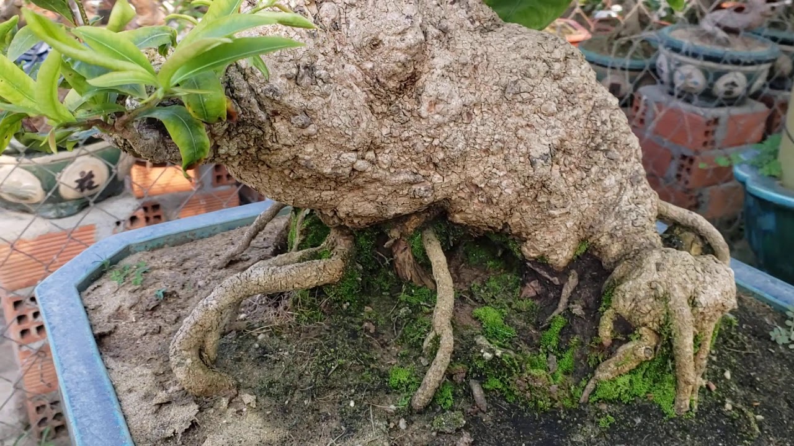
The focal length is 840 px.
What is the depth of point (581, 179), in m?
1.091
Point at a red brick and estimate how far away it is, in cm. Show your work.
Position in the image: (159, 179)
Edges: (130, 179), (198, 180)
Apparent size = √((198 - 130)² + (180 - 179)²) = 68 px
Physical size ≈ 14.0 cm
Distance from the camera = focal length × physical size / apparent size = 840 × 14.0 / 68 = 172.9 cm
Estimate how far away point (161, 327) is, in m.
1.158
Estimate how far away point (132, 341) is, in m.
1.140
